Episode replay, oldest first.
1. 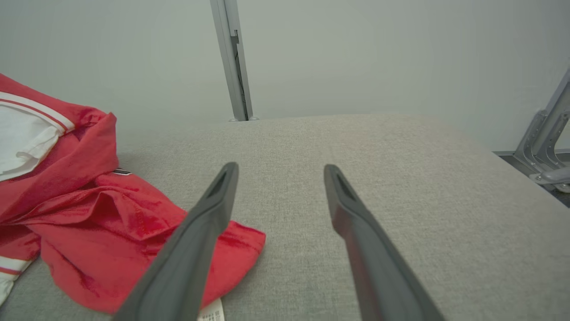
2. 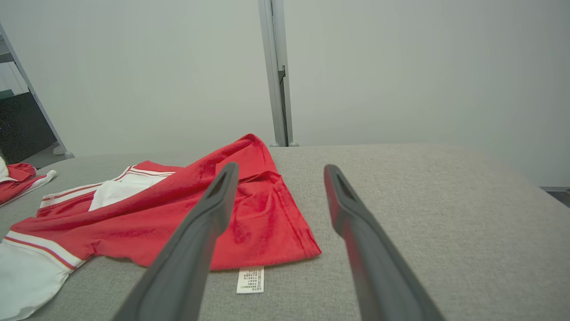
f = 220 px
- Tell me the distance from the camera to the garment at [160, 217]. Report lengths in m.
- 0.277 m
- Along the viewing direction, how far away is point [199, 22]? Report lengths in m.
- 0.629 m
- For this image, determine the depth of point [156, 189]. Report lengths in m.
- 0.291 m
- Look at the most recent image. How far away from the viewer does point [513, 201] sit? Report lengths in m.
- 0.266 m
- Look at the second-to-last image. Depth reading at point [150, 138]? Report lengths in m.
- 0.375 m
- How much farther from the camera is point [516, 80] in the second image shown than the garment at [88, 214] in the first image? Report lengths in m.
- 0.383 m
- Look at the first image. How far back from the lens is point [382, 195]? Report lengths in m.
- 0.231 m
